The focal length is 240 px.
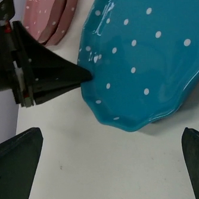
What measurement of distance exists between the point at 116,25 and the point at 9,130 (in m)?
0.512

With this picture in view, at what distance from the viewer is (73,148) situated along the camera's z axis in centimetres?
38.6

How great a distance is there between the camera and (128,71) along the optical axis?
27.4 cm

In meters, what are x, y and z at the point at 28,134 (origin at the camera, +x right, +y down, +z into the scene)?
(-0.039, 0.020, 0.133)

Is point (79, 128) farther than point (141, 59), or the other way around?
point (79, 128)

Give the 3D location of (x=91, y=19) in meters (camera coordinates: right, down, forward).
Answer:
(-0.010, -0.109, 0.324)

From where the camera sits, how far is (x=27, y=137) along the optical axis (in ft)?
0.422

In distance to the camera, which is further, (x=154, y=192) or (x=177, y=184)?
(x=154, y=192)

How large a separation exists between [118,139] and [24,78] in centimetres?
13.5

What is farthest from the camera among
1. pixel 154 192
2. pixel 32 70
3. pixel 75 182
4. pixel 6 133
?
pixel 6 133

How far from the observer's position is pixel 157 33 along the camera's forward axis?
0.806ft

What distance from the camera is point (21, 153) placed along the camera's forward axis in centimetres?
12.1

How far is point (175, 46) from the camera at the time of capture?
225 mm

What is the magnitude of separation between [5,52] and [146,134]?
7.34 inches

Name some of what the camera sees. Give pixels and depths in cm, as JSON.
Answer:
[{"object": "blue white-dotted plate", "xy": [151, 42], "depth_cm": 25.1}]

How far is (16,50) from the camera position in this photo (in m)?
0.286

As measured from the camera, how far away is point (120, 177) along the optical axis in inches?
11.31

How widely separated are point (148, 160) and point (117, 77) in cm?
10.3
